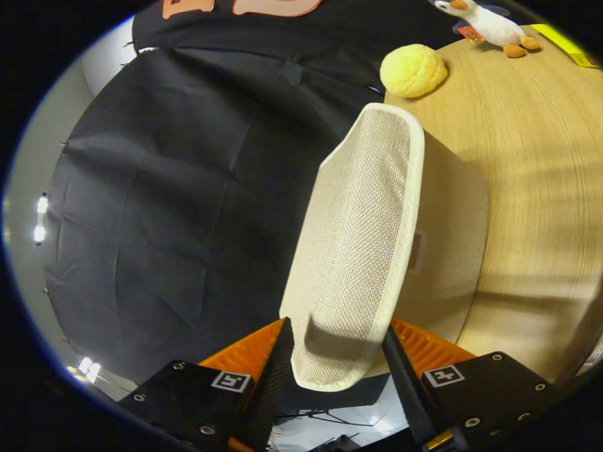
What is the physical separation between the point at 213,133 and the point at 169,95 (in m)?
0.337

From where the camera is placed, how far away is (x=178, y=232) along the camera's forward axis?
0.713 meters

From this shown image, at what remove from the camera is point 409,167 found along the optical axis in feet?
0.407

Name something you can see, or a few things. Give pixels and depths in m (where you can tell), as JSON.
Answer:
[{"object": "beige woven lid", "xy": [360, 232], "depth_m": 0.127}, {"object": "wooden table", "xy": [539, 142]}, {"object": "yellow strip", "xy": [563, 44]}, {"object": "yellow round plush", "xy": [414, 70], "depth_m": 0.329}, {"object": "beige fabric storage box", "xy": [453, 246], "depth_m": 0.188}]

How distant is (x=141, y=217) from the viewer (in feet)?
2.219

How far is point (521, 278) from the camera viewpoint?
0.557ft

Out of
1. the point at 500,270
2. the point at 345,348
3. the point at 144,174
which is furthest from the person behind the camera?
the point at 144,174

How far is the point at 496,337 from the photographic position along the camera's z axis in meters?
0.174

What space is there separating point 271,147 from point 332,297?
2.583 feet

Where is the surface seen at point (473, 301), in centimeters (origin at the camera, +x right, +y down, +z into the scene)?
(23.2, 12.3, 23.0)

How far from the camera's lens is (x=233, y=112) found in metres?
0.744

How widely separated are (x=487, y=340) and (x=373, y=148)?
31.1 centimetres

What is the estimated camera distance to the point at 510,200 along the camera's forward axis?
0.206 meters

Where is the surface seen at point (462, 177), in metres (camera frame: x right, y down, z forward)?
(0.170, -0.061, 0.194)

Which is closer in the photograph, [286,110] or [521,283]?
[521,283]

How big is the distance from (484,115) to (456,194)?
24.3 cm

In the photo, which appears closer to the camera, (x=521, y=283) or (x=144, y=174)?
(x=521, y=283)

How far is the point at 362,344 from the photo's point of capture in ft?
0.385
